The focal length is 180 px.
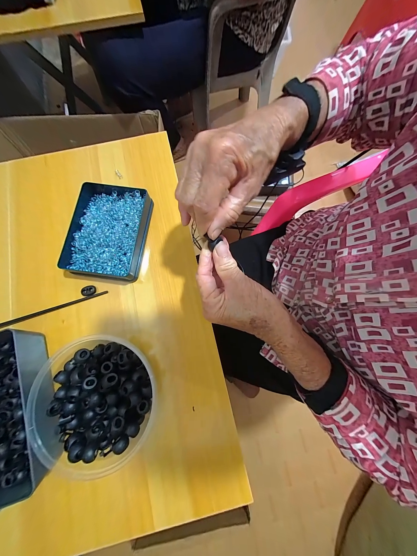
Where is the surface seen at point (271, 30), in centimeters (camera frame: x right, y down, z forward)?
(19.4, -75.7, 56.2)

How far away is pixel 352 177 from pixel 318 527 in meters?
1.075

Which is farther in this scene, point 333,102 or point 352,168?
point 352,168

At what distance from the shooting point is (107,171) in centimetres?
33.1

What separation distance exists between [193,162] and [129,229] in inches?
6.74

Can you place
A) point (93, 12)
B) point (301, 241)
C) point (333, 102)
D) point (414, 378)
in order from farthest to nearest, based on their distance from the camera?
point (93, 12) → point (301, 241) → point (333, 102) → point (414, 378)

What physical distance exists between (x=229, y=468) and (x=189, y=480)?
5.3 centimetres

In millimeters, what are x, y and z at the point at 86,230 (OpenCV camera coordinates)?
(-191, -75, 287)

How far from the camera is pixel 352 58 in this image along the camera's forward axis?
0.213 metres

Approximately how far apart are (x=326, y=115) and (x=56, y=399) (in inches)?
18.61

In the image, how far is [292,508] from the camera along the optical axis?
642mm

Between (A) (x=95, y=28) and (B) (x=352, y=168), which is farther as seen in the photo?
(A) (x=95, y=28)

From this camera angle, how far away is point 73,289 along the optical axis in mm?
292

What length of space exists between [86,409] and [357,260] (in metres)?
0.376

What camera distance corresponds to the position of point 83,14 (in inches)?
20.61

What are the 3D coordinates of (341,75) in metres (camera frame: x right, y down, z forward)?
(0.153, -0.233, 0.211)

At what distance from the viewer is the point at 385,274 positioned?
0.186m

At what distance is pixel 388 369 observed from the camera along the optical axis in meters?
0.190

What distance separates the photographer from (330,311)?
25.2 cm

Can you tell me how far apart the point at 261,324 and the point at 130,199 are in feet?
0.911

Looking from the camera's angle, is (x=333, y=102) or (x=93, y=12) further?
(x=93, y=12)

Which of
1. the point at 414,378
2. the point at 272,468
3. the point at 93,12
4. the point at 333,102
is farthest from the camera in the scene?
the point at 272,468

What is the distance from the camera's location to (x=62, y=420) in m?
0.221
